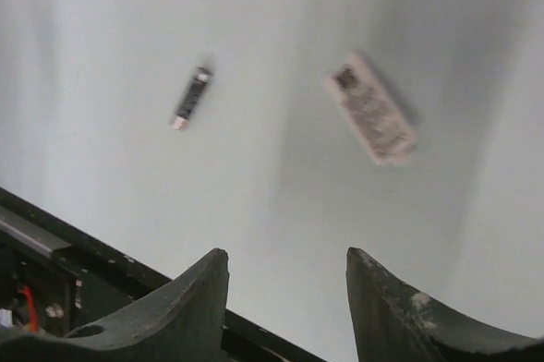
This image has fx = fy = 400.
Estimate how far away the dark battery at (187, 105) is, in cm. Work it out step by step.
Actual size ≈ 4.5 cm
Edges: (176, 129), (206, 69)
Apparent size = √((206 − 176)² + (129 − 69)²) = 67 px
Depth = focal length × actual size ÷ apparent size = 400 × 4.5 ÷ 67 = 26.9 cm
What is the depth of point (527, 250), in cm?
17.4
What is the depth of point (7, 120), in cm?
37.8
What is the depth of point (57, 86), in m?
0.329
